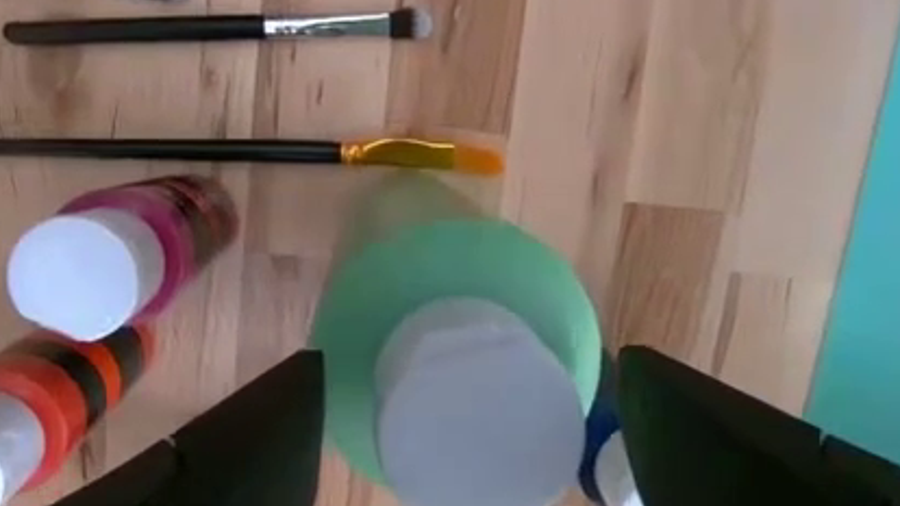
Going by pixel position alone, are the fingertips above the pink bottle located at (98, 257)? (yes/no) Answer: No.
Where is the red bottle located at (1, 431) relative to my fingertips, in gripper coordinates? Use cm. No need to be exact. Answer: Left by 10 centimetres, down by 4 centimetres, forward by 4 centimetres.
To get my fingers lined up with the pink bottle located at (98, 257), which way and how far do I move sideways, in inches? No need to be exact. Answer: Left by 3 inches.
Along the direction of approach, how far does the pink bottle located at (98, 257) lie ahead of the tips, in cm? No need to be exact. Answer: Roughly 4 centimetres.
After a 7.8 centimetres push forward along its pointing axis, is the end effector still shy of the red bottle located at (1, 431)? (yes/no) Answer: No.
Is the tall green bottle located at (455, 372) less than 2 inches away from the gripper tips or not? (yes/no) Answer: Yes.
